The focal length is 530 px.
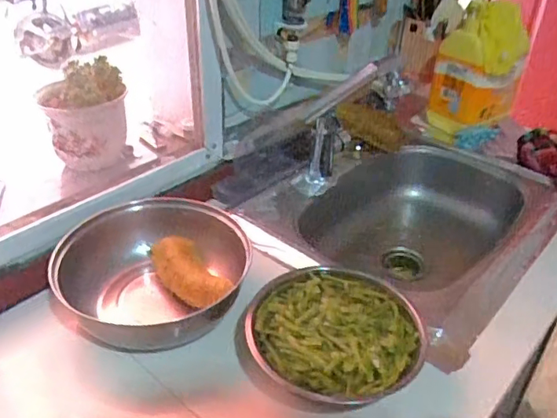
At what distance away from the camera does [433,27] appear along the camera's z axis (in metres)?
1.286

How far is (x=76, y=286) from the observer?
749mm

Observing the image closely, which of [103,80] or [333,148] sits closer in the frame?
[103,80]

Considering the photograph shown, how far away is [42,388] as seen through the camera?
0.665m

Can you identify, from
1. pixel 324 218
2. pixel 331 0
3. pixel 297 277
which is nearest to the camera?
pixel 297 277

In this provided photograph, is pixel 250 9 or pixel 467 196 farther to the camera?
pixel 467 196

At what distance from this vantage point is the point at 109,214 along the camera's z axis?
798 mm

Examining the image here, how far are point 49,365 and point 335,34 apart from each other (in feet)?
3.045

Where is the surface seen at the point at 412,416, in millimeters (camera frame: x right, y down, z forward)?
(158, 243, 626)

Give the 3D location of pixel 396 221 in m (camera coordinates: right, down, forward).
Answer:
(0.256, 0.026, 1.158)

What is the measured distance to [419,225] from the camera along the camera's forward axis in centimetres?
117.6

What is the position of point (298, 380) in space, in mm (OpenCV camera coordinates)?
(24, 199, 614)

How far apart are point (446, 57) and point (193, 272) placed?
747 mm

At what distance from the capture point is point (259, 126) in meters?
1.071

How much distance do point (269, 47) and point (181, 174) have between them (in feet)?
0.965

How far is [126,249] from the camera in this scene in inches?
32.07

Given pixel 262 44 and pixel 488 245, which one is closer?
pixel 262 44

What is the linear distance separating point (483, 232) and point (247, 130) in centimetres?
57.3

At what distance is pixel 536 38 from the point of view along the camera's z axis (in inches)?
93.66

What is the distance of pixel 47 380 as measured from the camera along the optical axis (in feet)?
2.218

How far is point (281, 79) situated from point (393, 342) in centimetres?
60.3

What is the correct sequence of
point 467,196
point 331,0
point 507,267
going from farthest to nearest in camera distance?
point 331,0 → point 467,196 → point 507,267

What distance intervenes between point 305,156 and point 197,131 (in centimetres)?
23.8
